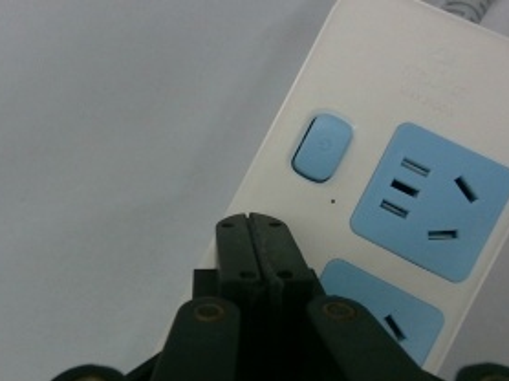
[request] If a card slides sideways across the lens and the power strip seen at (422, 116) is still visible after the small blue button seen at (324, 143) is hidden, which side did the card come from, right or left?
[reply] Left.
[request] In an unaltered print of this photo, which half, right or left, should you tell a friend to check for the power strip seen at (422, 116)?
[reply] Right.
